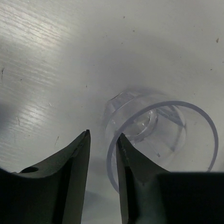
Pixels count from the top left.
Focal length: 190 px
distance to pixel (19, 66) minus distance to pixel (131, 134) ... -0.04 metres
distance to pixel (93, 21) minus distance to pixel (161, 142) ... -0.05 metres
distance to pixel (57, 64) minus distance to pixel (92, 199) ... -0.06 metres
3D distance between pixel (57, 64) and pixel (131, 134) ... 0.11 metres
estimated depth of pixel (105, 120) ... 0.21 metres
